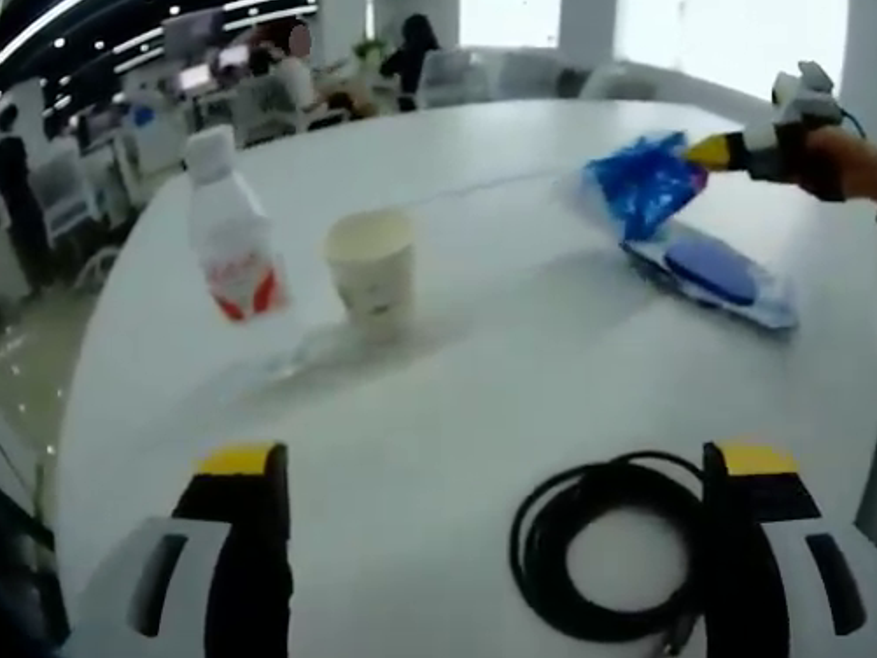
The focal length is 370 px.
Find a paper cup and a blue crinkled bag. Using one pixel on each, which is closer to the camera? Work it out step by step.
Paper cup: pixel (370, 268), depth ≈ 22.5 cm
Blue crinkled bag: pixel (650, 182), depth ≈ 30.6 cm
Comparison: 22.5 < 30.6
Answer: paper cup
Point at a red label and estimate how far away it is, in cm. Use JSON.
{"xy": [244, 291], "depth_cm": 18.4}
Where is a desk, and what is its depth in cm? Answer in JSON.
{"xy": [496, 352], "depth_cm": 26.7}
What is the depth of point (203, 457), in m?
0.173
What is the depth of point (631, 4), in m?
2.066
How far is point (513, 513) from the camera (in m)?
0.173
